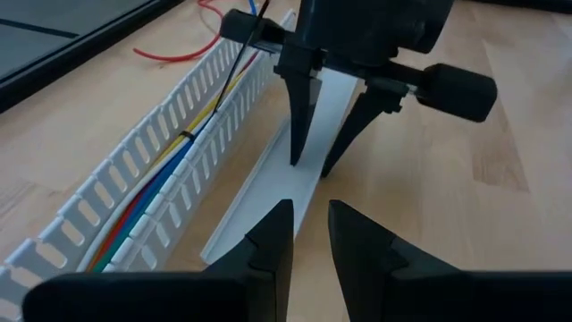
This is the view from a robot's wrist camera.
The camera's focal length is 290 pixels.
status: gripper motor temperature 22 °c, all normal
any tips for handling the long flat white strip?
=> hold it by the edges and don't bend it
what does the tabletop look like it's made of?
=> it looks like wood, or something with a wood-grain finish.
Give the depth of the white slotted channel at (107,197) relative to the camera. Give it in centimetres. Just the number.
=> 18.5
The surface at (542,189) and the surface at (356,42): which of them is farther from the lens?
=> surface at (542,189)
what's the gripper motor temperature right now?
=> 22 °c
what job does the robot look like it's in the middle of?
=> it looks like it's fitting a cover onto a cable duct with wires in it.
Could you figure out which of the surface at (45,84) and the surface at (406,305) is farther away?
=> surface at (45,84)
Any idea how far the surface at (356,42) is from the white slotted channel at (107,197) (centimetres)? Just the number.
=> 17.7
